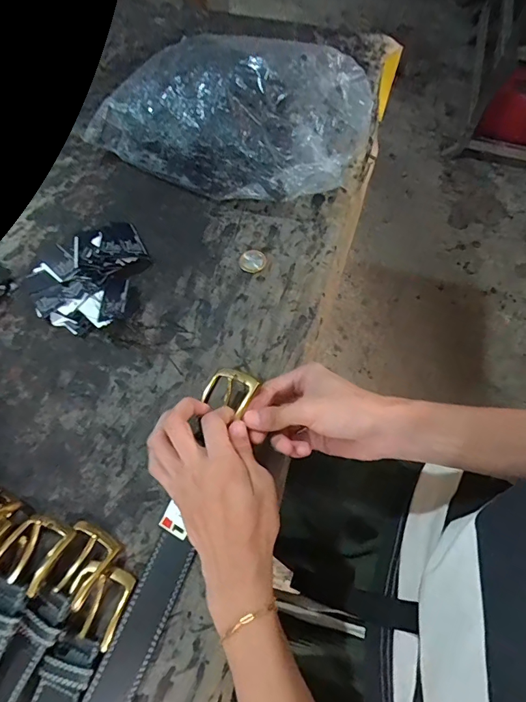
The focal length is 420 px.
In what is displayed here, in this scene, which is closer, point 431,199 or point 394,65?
point 394,65

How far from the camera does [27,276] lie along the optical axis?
0.46 m

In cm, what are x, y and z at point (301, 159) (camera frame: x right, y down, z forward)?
(4.1, -20.6, 45.3)

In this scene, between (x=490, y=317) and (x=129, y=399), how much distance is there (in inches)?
50.54

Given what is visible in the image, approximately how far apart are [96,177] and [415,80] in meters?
1.44

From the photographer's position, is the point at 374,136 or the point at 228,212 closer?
the point at 228,212

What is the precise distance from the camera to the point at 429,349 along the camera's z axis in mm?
1288

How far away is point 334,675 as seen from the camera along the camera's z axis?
408 mm

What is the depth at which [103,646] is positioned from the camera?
12.64 inches

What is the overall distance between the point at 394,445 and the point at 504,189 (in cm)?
154.1

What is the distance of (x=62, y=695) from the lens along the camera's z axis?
1.004 ft

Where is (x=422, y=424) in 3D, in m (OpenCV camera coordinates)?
(0.125, 0.058, 0.331)

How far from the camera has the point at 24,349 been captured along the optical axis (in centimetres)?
42.7

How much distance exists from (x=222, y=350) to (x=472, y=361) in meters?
1.09

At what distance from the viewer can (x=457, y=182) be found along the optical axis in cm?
151.4

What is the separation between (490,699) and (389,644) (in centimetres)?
9.0

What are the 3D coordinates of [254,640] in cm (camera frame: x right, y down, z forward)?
(-0.5, 19.5, 28.4)

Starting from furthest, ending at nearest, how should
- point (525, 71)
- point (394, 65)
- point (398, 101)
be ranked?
point (398, 101)
point (525, 71)
point (394, 65)

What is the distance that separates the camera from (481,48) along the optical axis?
5.013 ft

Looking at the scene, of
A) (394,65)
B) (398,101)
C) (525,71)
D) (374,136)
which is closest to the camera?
(374,136)

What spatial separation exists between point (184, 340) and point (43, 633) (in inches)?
10.35

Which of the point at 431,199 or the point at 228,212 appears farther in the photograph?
the point at 431,199

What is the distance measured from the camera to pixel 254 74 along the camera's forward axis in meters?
0.42
